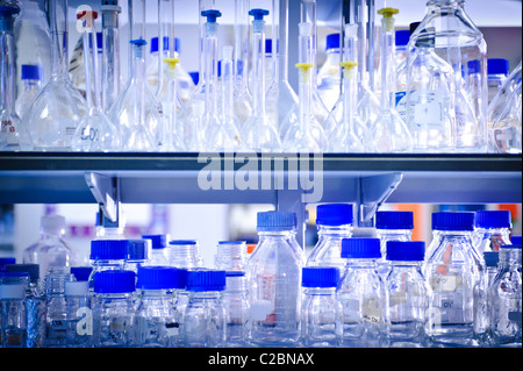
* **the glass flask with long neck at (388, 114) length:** 19 cm
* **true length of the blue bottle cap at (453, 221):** 5 cm
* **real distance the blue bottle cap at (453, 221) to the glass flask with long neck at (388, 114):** 17 cm
